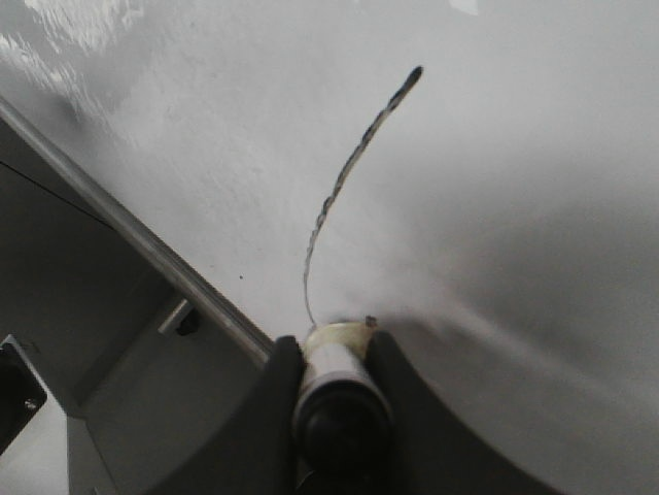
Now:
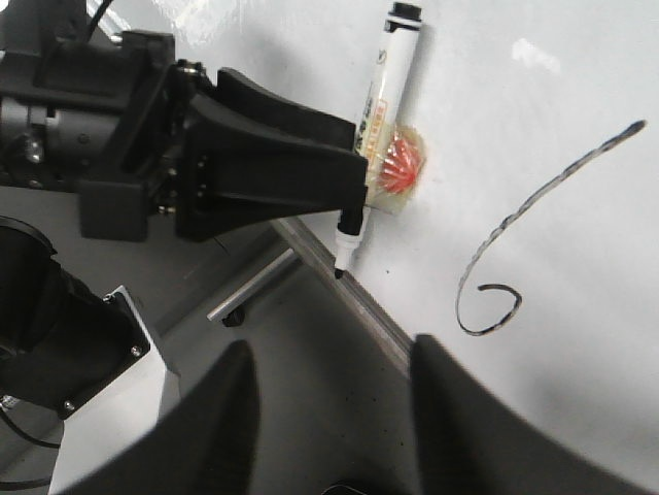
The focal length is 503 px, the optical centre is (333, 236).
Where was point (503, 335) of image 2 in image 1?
hidden
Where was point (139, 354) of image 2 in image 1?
[35, 407]
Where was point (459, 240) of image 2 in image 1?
[291, 233]
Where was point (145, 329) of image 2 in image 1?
[40, 378]
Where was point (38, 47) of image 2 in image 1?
moved
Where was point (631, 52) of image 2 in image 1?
out of view
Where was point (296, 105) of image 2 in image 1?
moved
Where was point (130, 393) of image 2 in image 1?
[32, 450]
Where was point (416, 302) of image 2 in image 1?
[272, 306]
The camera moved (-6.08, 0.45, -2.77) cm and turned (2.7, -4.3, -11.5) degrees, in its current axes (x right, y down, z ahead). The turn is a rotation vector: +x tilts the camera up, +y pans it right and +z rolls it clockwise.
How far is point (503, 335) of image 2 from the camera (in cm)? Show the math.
In image 1: hidden, so can't triangulate
Depth: about 22.4 cm
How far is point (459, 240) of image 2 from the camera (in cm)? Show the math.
In image 1: (291, 233)
Lens distortion: small
With the camera's turn undone = (291, 233) rotated by (-2.7, 4.3, 11.5) degrees = (328, 252)
Shift in x = 328 - 459 = -131 px
Pixels from centre = 328 - 333 = -5 px
Depth = (focal length * move right - pixels from centre * move ahead) / shift = (503 * (-6.08) - (-5) * (-2.77)) / (-131) = (-3058.24 - 13.85) / (-131) = -3072.09 / (-131) = 23.5 cm
